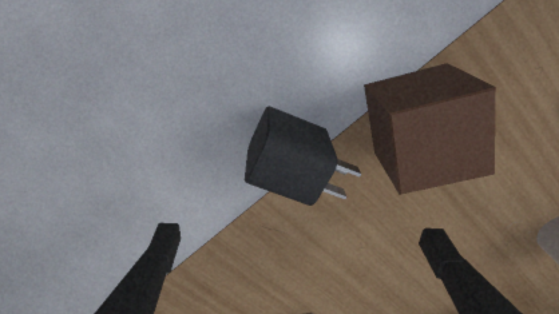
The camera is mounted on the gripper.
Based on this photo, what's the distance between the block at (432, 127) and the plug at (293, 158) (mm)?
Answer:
~52 millimetres
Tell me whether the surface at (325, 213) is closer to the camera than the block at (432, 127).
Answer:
nope
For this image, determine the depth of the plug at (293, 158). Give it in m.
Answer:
0.131 metres, roughly.
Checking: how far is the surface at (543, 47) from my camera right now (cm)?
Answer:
I'd estimate 15.0 centimetres.
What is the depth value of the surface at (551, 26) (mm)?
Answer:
Around 146 millimetres.
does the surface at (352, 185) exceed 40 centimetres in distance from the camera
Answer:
nope
